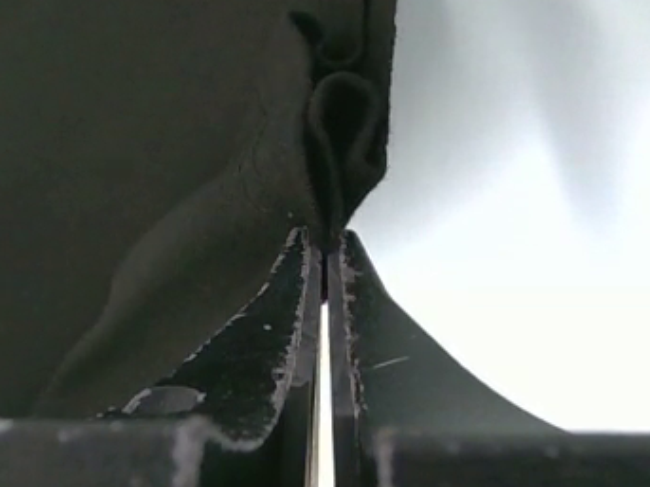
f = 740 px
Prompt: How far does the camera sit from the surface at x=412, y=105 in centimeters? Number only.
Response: 27

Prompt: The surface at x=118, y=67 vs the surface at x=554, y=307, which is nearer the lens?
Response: surface at x=554, y=307

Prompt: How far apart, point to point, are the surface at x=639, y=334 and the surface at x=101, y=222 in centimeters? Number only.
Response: 23

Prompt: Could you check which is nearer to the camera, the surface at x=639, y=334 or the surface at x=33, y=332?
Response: surface at x=639, y=334

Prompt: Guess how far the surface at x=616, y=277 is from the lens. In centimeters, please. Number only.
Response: 24

